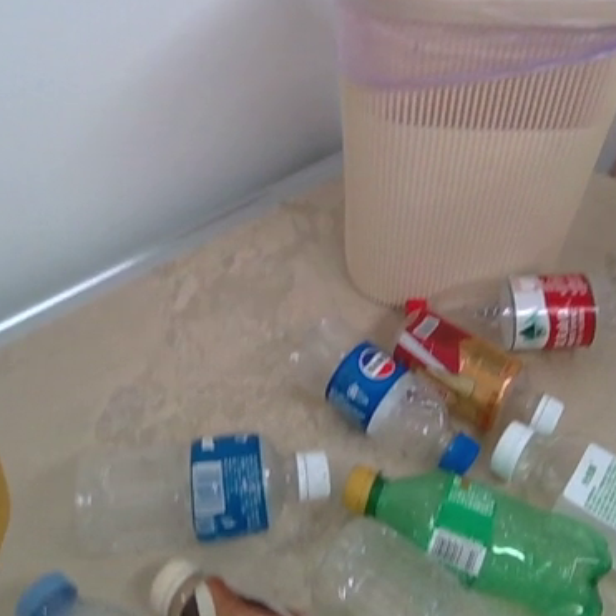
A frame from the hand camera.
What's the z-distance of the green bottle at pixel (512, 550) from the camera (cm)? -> 37.3 centimetres
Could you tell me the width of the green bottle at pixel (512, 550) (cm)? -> 5.5 centimetres
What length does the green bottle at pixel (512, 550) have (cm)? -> 15.5 centimetres
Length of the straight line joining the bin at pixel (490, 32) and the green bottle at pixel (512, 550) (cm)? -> 31.9 centimetres
